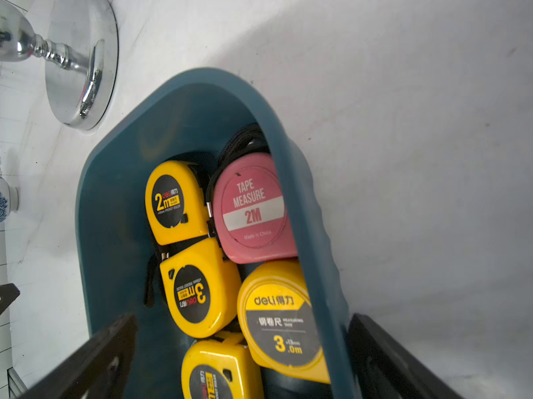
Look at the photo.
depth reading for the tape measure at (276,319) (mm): 110
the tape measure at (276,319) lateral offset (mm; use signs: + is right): +16
